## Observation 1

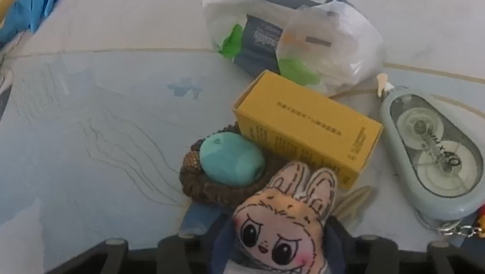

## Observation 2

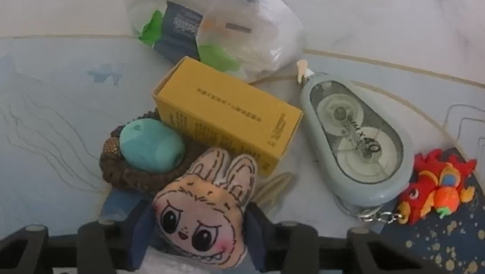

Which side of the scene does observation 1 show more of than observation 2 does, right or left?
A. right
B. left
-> B. left
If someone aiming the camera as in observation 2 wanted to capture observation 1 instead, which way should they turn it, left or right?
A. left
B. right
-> A. left
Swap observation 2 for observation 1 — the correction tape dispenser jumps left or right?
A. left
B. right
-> B. right
